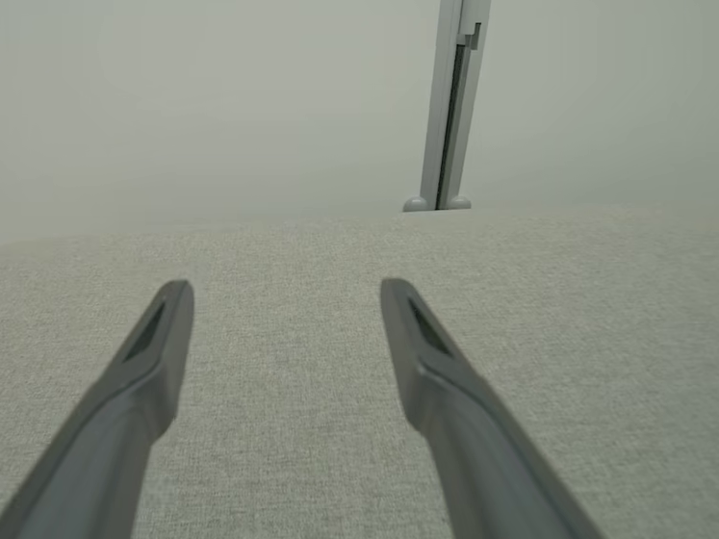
Distance (the surface at (67, 131), the surface at (320, 198)): 0.41 m
Distance (the surface at (385, 53), the surface at (707, 346)): 0.56 m
Distance (the surface at (603, 484), the surface at (526, 352)): 0.08 m
farther one between the surface at (218, 426) and the surface at (526, 352): the surface at (526, 352)
additional distance the surface at (385, 53) beyond the surface at (707, 346): 0.39 m
